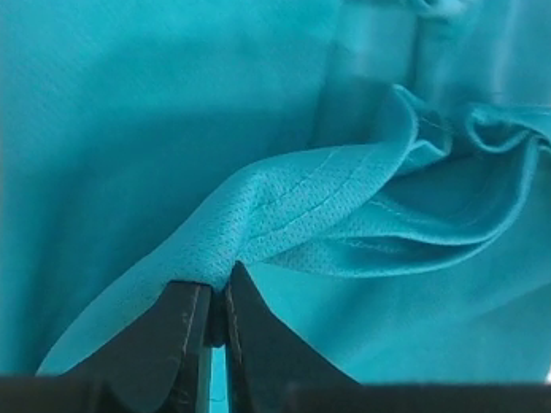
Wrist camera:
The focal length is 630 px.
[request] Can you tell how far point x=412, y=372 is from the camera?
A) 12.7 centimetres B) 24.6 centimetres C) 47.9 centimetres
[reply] B
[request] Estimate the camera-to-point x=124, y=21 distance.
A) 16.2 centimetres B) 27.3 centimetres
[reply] A
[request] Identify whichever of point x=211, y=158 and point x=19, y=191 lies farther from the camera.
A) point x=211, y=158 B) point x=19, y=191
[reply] A
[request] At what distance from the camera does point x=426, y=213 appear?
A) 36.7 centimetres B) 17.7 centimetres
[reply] B
